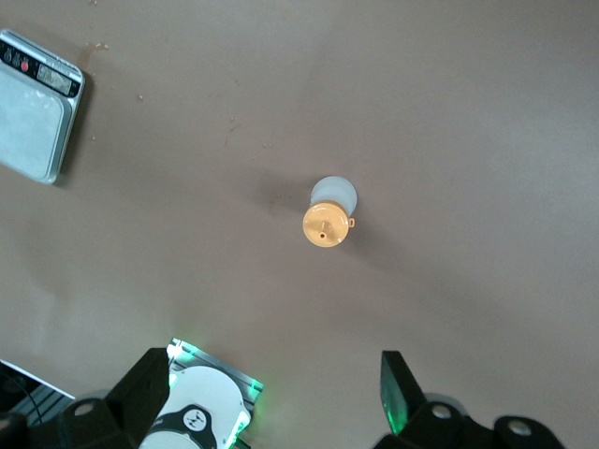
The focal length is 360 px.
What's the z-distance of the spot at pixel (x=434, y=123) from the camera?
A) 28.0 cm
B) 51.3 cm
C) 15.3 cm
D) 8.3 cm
B)
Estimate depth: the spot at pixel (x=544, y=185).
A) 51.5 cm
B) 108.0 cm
A)
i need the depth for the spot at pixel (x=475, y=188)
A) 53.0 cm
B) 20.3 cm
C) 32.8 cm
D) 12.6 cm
A)
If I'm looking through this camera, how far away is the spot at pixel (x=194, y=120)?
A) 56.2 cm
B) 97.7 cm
A)
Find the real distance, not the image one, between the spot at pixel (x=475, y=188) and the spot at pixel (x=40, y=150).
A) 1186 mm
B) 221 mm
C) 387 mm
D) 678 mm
D)
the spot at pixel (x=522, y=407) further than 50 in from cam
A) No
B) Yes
A)
